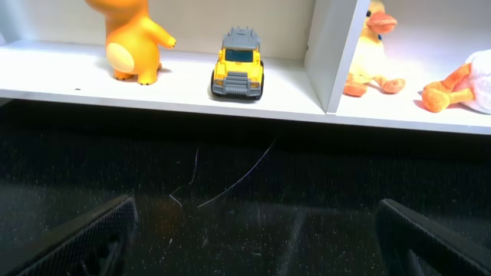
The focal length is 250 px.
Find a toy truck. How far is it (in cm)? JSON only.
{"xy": [238, 76], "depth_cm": 27.9}
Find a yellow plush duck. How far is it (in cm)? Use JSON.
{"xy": [369, 64], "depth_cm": 33.1}
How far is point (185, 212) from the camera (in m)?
0.277
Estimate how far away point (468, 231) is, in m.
0.277
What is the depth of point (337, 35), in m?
0.271
